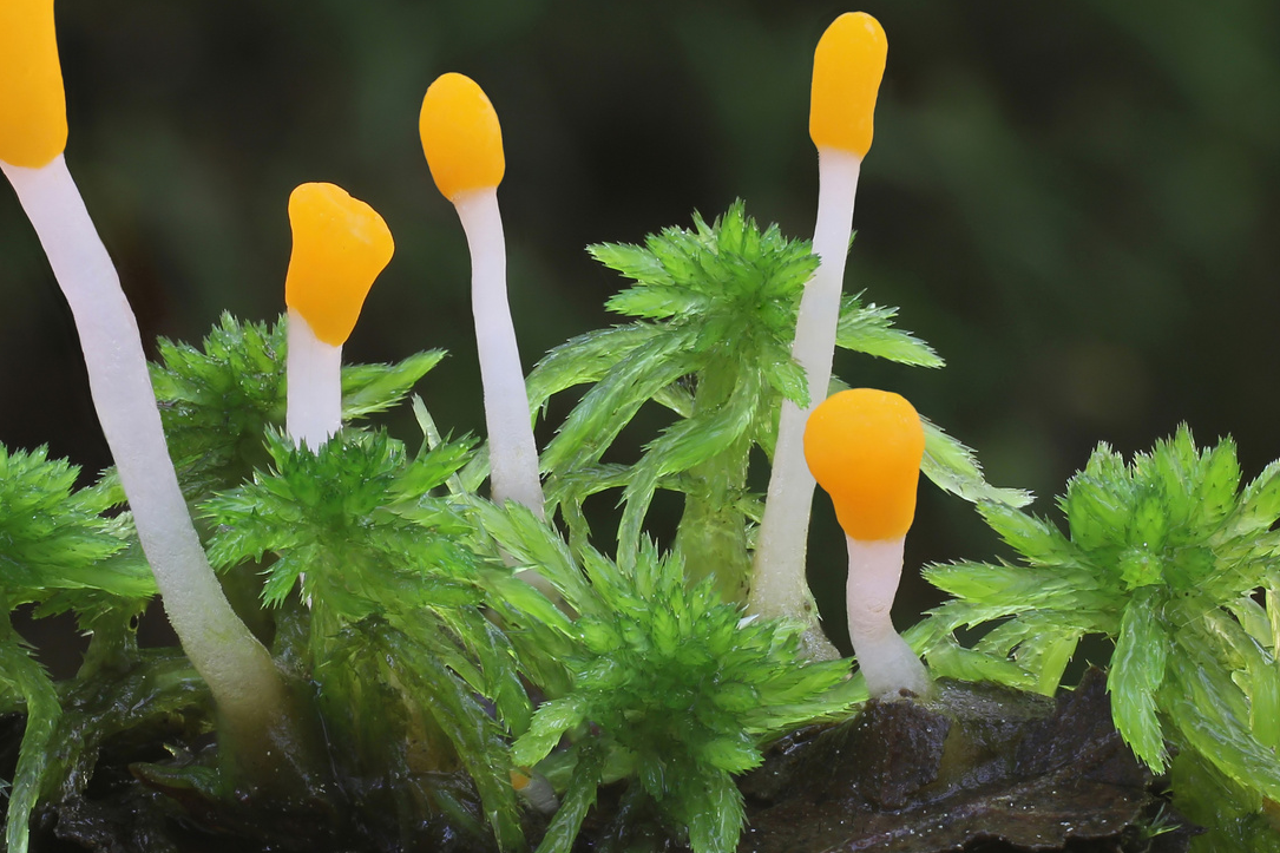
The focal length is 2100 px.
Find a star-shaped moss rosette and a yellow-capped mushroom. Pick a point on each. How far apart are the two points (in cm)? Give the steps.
Star-shaped moss rosette: at (1199, 674), depth ≈ 10.5 cm
Yellow-capped mushroom: at (819, 304), depth ≈ 11.7 cm
Difference across the image ≈ 2.6 cm
Depth difference = 11.7 − 10.5 = 1.2 cm
Distance = √(difference across the image² + depth difference²) = √(2.6² + 1.2²) = 2.9 cm
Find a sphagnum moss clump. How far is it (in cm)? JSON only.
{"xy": [481, 584], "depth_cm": 10.7}
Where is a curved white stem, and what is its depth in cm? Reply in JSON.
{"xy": [143, 445], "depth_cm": 10.3}
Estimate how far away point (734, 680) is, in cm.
10.2
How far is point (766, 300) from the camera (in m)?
0.12
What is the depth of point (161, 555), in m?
0.10
